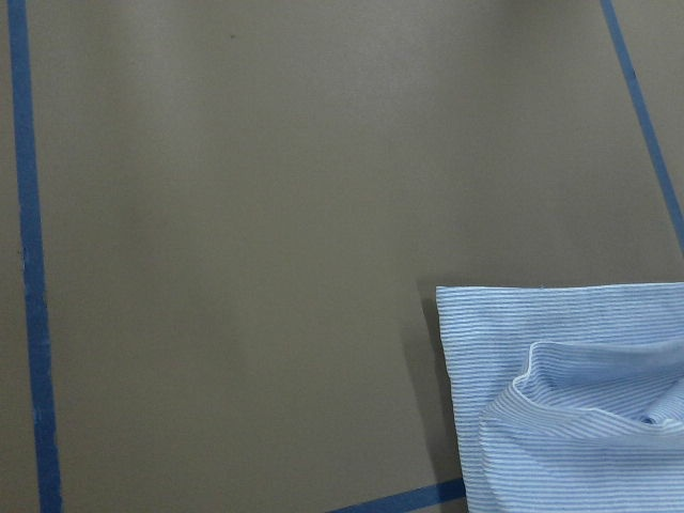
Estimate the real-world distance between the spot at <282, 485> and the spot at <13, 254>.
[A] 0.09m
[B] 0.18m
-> [B] 0.18m
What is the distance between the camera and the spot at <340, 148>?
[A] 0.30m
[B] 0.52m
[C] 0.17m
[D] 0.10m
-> [A] 0.30m
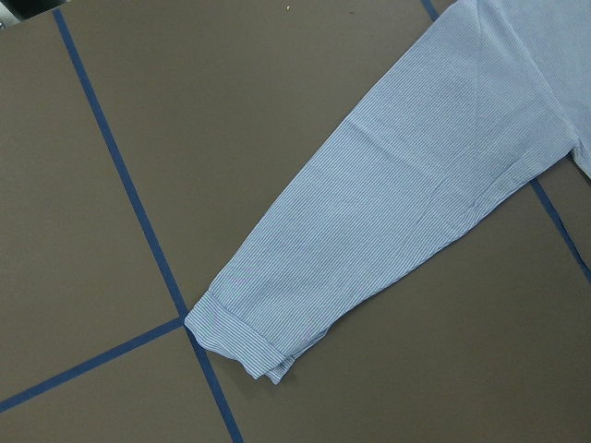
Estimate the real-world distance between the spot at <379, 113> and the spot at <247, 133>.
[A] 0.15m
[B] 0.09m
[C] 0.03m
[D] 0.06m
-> [A] 0.15m
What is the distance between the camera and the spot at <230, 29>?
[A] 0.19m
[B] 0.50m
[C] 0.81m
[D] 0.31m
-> [B] 0.50m
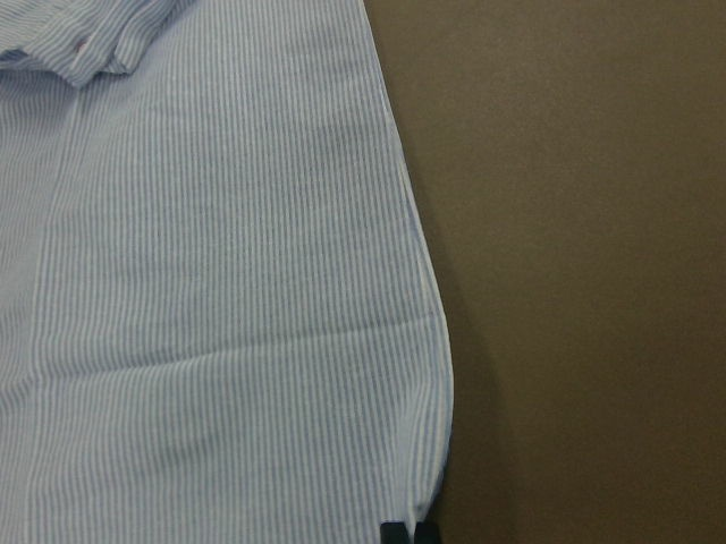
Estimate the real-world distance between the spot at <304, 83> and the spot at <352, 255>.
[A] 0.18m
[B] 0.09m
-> [B] 0.09m
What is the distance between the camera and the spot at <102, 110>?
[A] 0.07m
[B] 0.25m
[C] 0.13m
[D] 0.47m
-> [B] 0.25m
